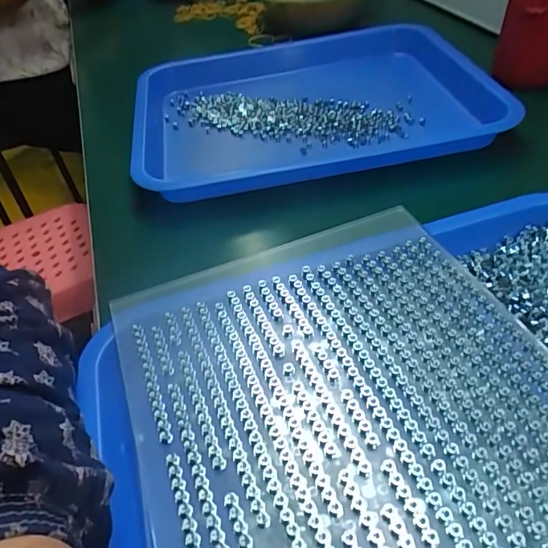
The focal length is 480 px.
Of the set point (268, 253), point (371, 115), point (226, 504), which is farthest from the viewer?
point (371, 115)

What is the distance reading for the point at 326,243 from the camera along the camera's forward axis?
13.84 inches

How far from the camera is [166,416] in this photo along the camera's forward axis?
258mm

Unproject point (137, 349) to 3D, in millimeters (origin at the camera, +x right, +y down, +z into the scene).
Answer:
(-83, 46, 294)

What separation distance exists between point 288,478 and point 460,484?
78mm

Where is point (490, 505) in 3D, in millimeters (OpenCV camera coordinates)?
(95, 102, 212)

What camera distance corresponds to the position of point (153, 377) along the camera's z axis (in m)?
0.28

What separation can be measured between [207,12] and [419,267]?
769 millimetres

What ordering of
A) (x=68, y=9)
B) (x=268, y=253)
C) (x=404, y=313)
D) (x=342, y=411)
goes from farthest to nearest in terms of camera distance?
1. (x=68, y=9)
2. (x=268, y=253)
3. (x=404, y=313)
4. (x=342, y=411)

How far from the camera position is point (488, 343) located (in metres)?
0.27

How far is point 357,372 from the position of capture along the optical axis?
10.55 inches

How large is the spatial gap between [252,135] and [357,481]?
1.351ft

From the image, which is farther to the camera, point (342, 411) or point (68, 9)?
point (68, 9)

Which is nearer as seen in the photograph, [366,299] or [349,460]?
[349,460]

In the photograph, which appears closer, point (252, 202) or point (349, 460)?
point (349, 460)

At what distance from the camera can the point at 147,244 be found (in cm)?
128.5

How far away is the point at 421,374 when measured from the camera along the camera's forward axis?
26.3cm

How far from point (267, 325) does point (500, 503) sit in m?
0.15

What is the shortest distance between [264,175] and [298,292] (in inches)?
6.35

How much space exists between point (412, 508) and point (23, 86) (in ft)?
3.63

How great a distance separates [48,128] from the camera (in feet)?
3.43

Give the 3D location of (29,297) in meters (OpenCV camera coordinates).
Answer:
(-0.140, 0.014, 0.276)

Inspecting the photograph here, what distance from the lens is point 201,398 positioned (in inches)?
10.35
